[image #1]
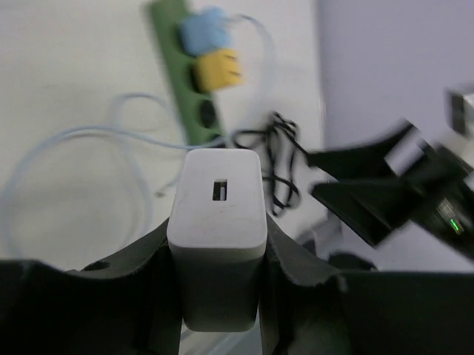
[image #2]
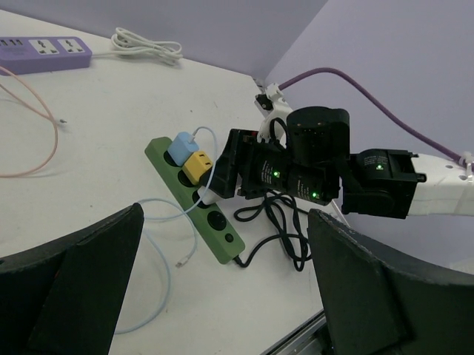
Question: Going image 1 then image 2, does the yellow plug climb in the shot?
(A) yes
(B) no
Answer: (B)

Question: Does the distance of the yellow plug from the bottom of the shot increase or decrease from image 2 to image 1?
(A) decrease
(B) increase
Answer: (B)

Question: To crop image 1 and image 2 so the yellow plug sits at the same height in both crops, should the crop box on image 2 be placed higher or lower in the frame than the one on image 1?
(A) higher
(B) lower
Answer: (B)

